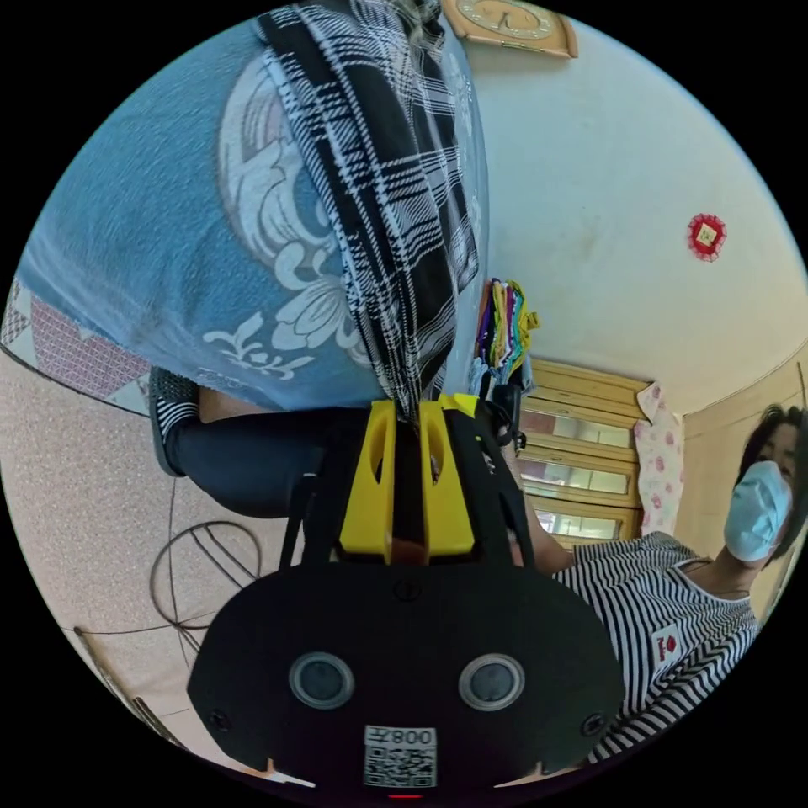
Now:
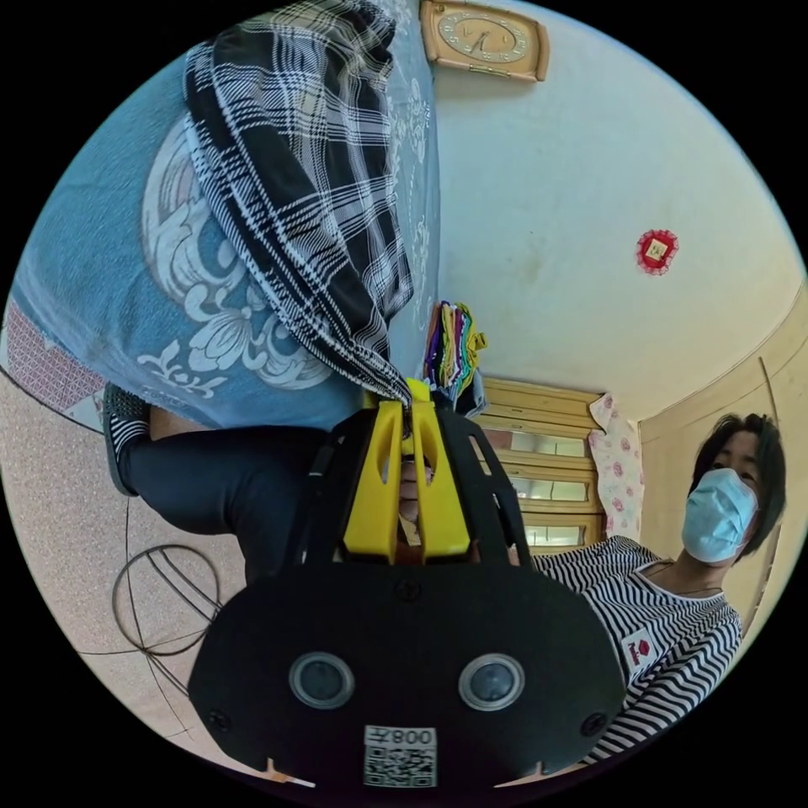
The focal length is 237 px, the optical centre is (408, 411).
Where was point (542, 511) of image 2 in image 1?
[579, 500]
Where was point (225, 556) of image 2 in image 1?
[270, 531]
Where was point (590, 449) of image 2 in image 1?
[635, 439]
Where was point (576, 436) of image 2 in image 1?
[622, 425]
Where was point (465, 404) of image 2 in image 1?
[515, 385]
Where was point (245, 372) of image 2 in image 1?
[336, 351]
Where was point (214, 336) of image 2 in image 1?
[307, 308]
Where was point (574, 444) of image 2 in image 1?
[618, 434]
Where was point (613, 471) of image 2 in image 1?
[655, 466]
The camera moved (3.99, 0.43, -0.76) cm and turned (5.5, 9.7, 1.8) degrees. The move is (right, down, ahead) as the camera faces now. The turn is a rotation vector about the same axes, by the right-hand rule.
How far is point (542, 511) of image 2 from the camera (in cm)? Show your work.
Match in image 1: (579, 500)
Lens distortion: too large to triangulate
Estimated depth ≈ 156.9 cm
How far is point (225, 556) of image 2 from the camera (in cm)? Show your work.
Match in image 1: (270, 531)
Lens distortion: too large to triangulate
Estimated depth ≈ 62.0 cm
